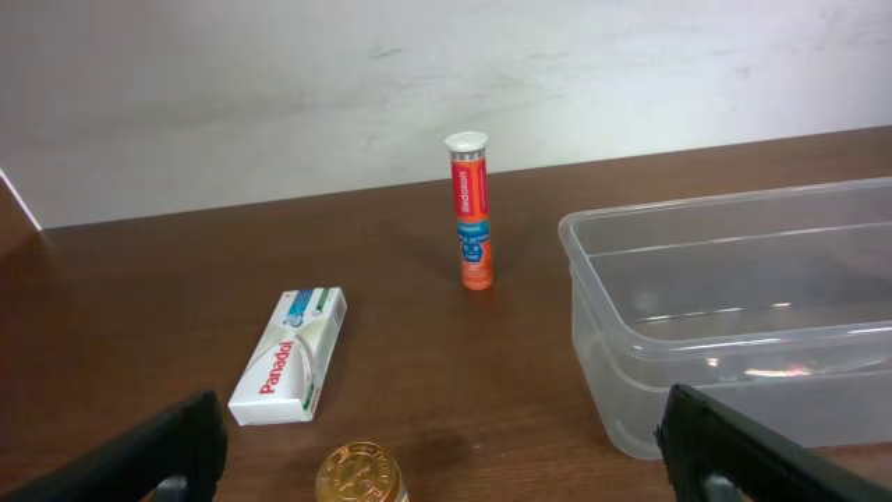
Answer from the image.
(1) Would a 13 centimeters slot accommodate the white Panadol box at pixel <273, 398> widthwise? Answer yes or no.
Solution: Yes.
